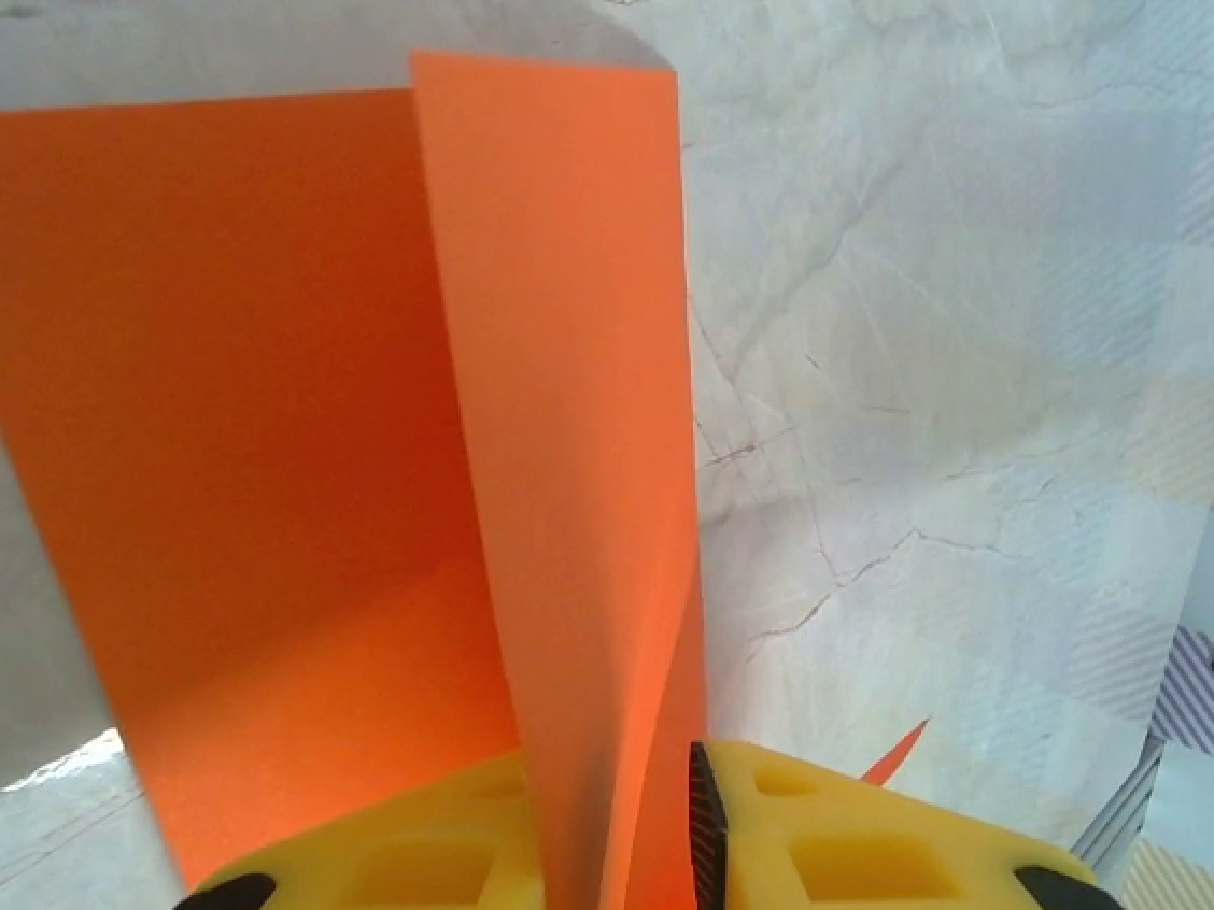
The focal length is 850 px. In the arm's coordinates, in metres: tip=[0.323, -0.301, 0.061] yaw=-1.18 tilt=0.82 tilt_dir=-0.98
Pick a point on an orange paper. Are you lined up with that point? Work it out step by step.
Orange paper: at (207, 289)
Going straight down, the gripper lands at: (442, 658)
Gap right in the image: about -0.024 m
Gap up in the image: about 0.053 m
Image right, in the arm's axes = (cos(yaw), sin(yaw)) = (cos(-1.18), sin(-1.18)) = (0.381, -0.925)
Image up, in the arm's axes = (-sin(yaw), cos(yaw)) = (0.925, 0.381)
Move = gap right * image right + gap up * image up = -0.024 * (0.381, -0.925) + 0.053 * (0.925, 0.381) = (0.040, 0.042) m
Target = tip + move = (0.323, -0.301) + (0.040, 0.042) = (0.363, -0.259) m
Distance to move = sqrt(0.040^2 + 0.042^2) = 0.058 m
Lined up (within 0.02 m)? 0.058 >= 0.02, so no
